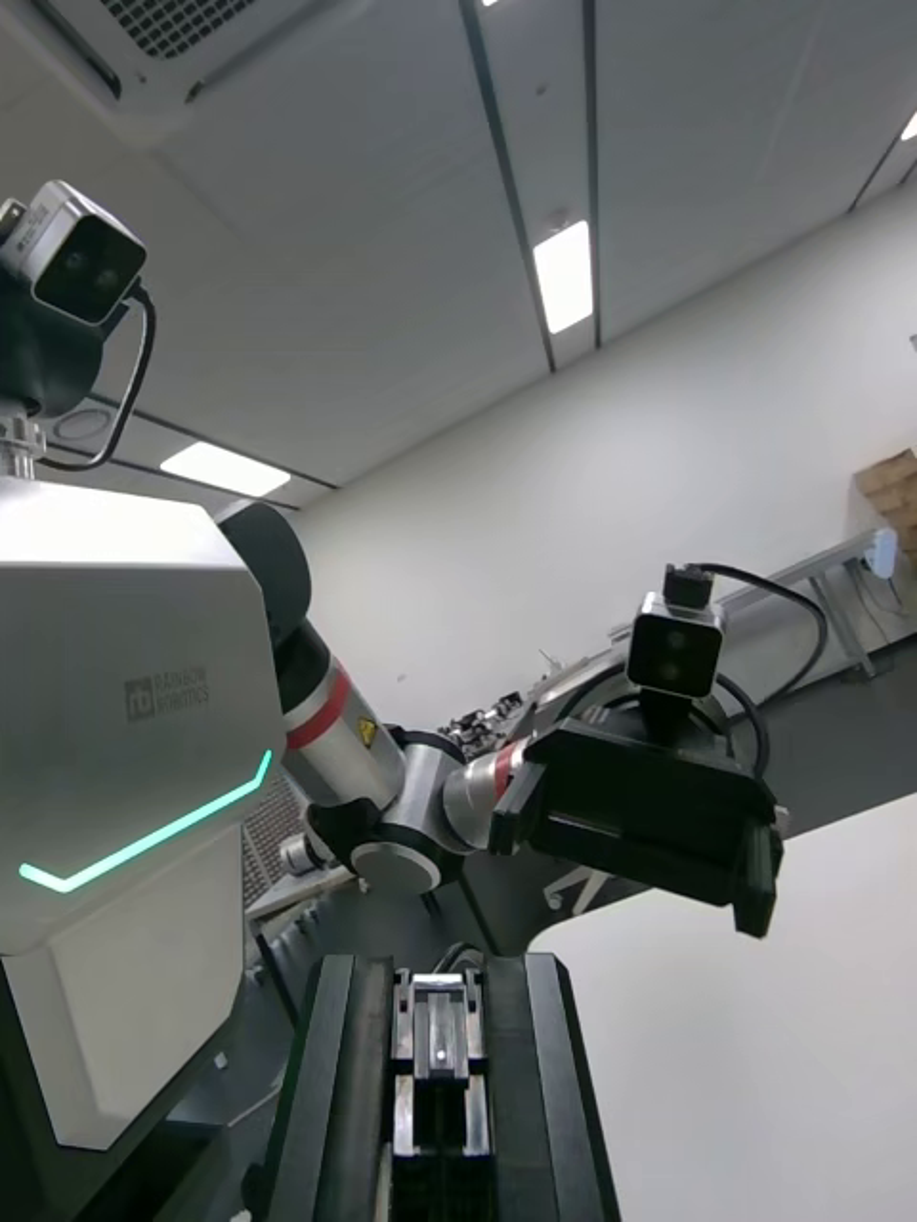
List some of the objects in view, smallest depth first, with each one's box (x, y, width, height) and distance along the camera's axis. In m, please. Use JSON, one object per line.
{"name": "white ceiling air conditioner", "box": [0, 0, 373, 147], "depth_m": 1.715}
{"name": "rectangular ceiling light", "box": [533, 221, 61, 113], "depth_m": 4.023}
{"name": "rectangular ceiling light", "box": [160, 441, 130, 55], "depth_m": 4.434}

